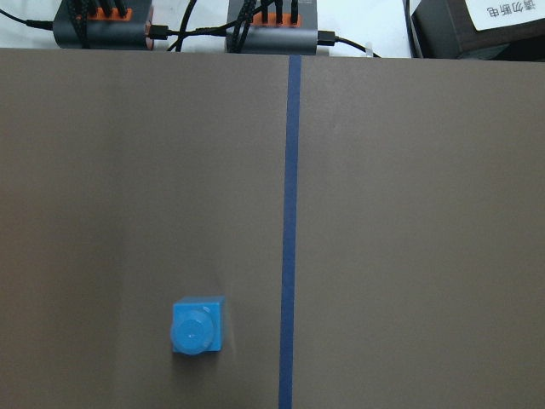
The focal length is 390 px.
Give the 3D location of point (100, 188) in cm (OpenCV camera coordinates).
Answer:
(-13.4, -1.1, 30.6)

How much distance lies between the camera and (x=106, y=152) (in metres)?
0.310

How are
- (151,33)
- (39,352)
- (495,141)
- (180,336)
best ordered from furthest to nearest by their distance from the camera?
(151,33) → (495,141) → (39,352) → (180,336)

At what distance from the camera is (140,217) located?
305mm

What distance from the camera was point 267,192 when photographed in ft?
1.016

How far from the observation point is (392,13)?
44.3 cm

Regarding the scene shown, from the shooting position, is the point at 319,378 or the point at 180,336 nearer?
the point at 180,336

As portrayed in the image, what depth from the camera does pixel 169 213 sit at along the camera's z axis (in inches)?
12.04

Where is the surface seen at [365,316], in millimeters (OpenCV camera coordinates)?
(70, 87, 301)

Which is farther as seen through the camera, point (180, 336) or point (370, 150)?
point (370, 150)

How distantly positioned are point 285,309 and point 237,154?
12.6cm

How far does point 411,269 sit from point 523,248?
0.300 feet

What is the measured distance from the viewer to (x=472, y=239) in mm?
310

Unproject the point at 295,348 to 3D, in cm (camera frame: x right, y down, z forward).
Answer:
(1.7, 11.0, 29.7)

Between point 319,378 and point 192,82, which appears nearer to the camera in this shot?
point 319,378

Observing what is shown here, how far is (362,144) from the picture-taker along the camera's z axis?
31.6 cm

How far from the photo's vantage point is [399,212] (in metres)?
0.311

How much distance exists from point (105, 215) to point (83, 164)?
0.145ft

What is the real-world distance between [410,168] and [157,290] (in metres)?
0.219

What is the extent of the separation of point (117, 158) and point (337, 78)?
7.40 inches

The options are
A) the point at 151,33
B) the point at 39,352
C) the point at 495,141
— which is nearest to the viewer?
the point at 39,352

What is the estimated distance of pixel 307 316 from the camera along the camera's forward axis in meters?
0.300

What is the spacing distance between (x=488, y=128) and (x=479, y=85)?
3.7 cm
